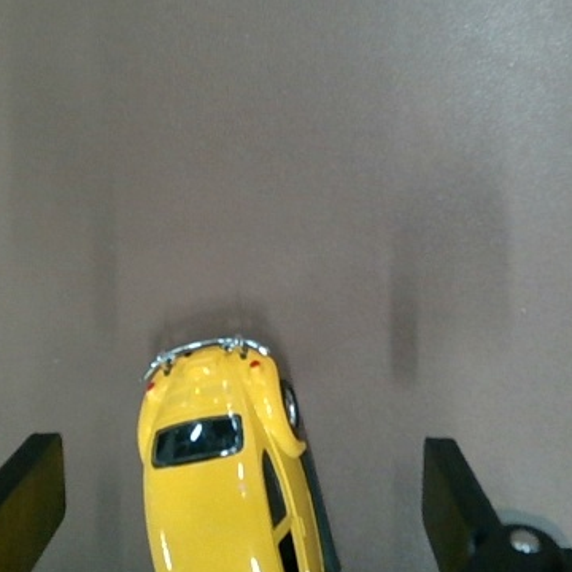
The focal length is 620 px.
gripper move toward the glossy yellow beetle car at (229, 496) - left by 0 cm; down by 1 cm; back by 1 cm
